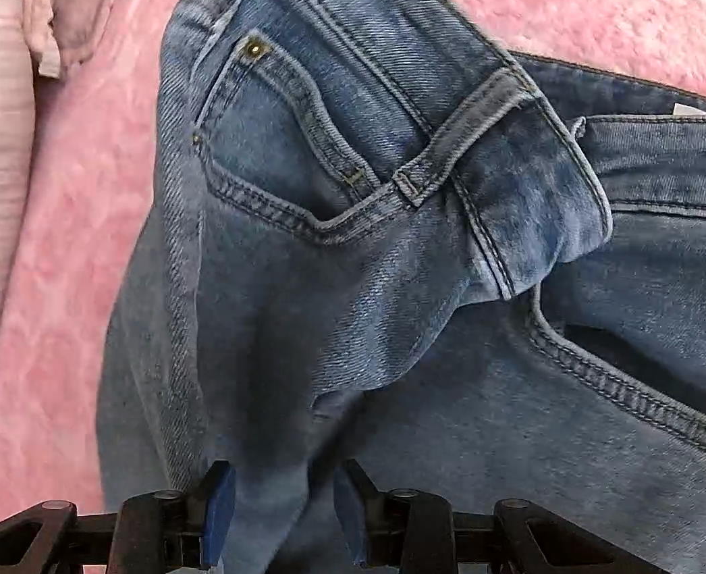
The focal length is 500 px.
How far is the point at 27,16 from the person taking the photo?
0.474 metres

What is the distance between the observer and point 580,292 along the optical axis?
143mm

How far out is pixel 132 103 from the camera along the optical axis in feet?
1.299

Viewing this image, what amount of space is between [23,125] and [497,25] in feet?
1.903

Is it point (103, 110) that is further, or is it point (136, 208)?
point (103, 110)

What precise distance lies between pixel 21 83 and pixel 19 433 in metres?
0.429

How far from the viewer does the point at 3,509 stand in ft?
1.481

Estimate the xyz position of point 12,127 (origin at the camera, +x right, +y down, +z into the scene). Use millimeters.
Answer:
(-411, -216, 507)

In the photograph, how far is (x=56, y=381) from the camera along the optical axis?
1.300 ft

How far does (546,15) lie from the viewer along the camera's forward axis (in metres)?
0.185

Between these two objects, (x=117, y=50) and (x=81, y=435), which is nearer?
(x=81, y=435)

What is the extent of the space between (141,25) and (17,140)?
245 millimetres

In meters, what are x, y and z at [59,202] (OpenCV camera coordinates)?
(-0.294, -0.096, 0.452)

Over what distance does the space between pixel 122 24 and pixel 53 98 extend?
15.7cm

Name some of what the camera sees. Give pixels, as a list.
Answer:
- waistband (489, 107)
- jeans (415, 262)

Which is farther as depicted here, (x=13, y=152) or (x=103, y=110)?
(x=13, y=152)

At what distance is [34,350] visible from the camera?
43.6 cm

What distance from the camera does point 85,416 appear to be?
0.359 m
